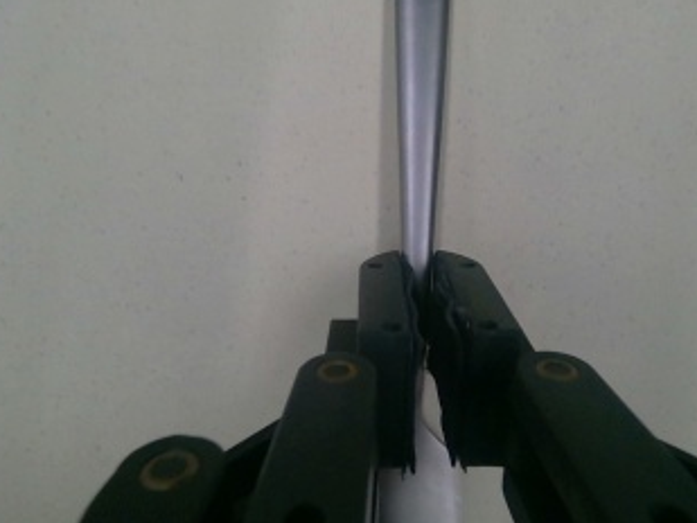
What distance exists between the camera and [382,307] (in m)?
0.079

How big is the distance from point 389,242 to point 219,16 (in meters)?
0.067

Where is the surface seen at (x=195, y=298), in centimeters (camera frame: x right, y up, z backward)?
(-3.6, -0.9, -11.8)

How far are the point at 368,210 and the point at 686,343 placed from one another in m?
0.085

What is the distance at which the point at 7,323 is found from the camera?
11.9cm

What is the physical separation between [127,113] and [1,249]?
0.043 m

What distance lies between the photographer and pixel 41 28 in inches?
4.58

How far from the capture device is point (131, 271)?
0.118m

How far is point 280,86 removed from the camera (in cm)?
11.6

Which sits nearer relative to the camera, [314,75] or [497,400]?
[497,400]

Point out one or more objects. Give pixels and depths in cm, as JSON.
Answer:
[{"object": "shaft", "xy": [420, 116], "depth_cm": 9.3}]

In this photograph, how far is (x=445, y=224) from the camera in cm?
10.6

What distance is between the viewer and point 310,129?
116 mm

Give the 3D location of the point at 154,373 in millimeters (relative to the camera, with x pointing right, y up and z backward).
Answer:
(-46, -26, -119)

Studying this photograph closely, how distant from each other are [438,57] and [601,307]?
0.234ft

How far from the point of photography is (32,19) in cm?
11.6

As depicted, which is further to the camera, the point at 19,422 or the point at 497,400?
the point at 19,422
